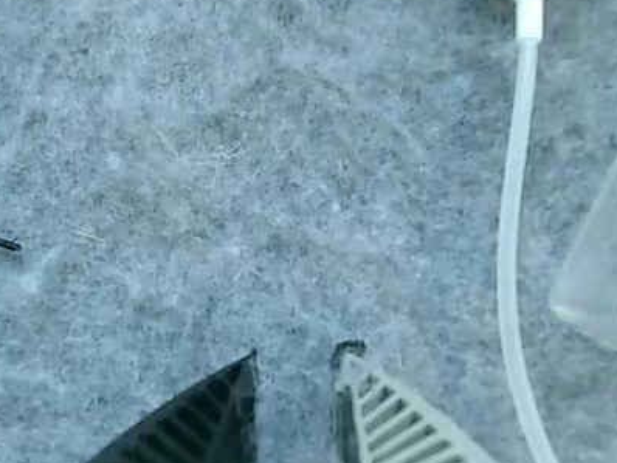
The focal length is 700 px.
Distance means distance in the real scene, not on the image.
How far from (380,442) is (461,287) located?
41mm

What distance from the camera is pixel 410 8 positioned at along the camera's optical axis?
13.8 centimetres

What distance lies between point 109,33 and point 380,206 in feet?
0.223

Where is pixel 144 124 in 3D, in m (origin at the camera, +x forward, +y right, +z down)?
(0.145, -0.034, -0.022)

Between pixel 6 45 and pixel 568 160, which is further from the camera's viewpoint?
pixel 6 45

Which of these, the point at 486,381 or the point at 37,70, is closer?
the point at 486,381

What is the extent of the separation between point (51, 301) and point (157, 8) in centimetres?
6.5

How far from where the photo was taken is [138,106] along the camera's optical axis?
146 millimetres

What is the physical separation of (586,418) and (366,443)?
0.155 feet

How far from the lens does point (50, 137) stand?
148 mm

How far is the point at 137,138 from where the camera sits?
0.475ft

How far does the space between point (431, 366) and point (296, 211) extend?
0.039m

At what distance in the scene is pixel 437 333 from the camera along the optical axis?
131 millimetres

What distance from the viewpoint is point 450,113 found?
0.442ft

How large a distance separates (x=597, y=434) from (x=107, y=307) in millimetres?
96

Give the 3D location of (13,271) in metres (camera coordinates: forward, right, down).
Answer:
(0.147, -0.063, 0.009)

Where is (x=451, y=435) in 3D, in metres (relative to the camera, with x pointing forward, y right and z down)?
(0.100, 0.020, 0.029)

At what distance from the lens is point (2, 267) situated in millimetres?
147

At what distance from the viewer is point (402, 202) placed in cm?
13.5

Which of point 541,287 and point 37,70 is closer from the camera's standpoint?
point 541,287

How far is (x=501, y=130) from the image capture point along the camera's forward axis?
0.437 feet
